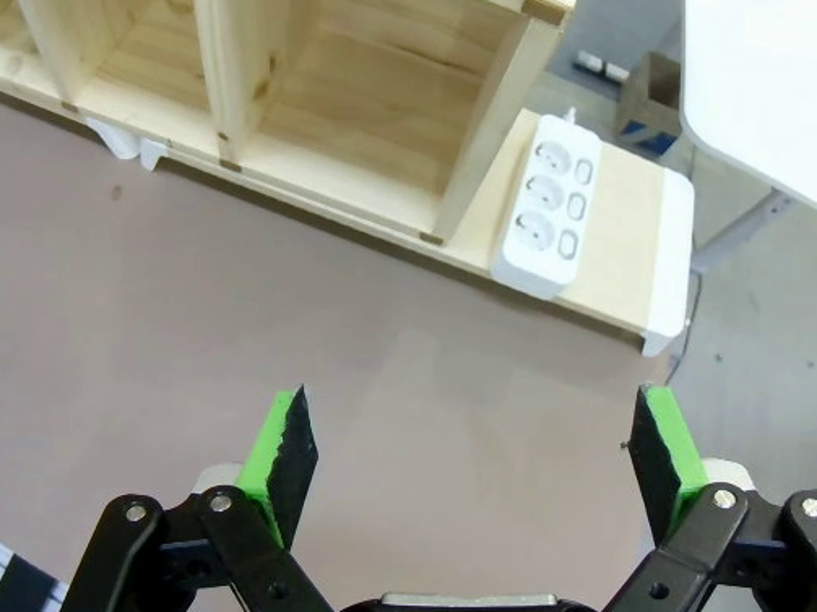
Let's figure out how wide the white power strip seen at (544, 231) is. In cm, please.
7
